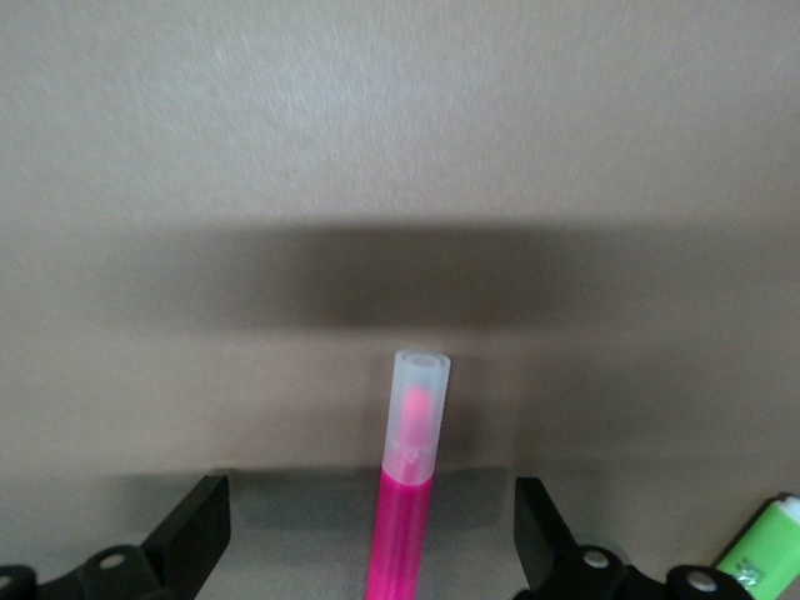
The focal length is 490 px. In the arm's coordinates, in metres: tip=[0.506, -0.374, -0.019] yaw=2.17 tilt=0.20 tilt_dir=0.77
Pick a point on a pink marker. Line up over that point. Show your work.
Pink marker: pixel (420, 371)
Spot straight below the gripper: (373, 488)
Gap right in the picture ≈ 0.015 m
Gap up in the picture ≈ 0.049 m
Picture right, in the arm's axes = (cos(yaw), sin(yaw)) = (cos(2.17), sin(2.17)) = (-0.564, 0.826)
Picture up, in the arm's axes = (-sin(yaw), cos(yaw)) = (-0.826, -0.564)
Move = gap right × picture right + gap up × picture up = 0.015 × (-0.564, 0.826) + 0.049 × (-0.826, -0.564) = (-0.049, -0.015) m
Goal = tip + move = (0.506, -0.374) + (-0.049, -0.015) = (0.457, -0.389) m
Length of the move = √((-0.049)² + (-0.015)²) = 0.051 m
Lined up already (within 0.02 m)? 0.051 ≥ 0.02, so no
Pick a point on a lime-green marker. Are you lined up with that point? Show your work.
Lime-green marker: pixel (763, 561)
Spot straight below the gripper: (373, 488)
Gap right in the picture ≈ 0.122 m
Gap up in the picture ≈ -0.017 m
Picture right, in the arm's axes = (cos(yaw), sin(yaw)) = (cos(2.17), sin(2.17)) = (-0.564, 0.826)
Picture up, in the arm's axes = (-sin(yaw), cos(yaw)) = (-0.826, -0.564)
Move = gap right × picture right + gap up × picture up = 0.122 × (-0.564, 0.826) + (-0.017) × (-0.826, -0.564) = (-0.055, 0.110) m
Goal = tip + move = (0.506, -0.374) + (-0.055, 0.110) = (0.451, -0.264) m
Length of the move = √((-0.055)² + 0.110²) = 0.123 m
Lined up (within 0.02 m)? 0.123 ≥ 0.02, so no
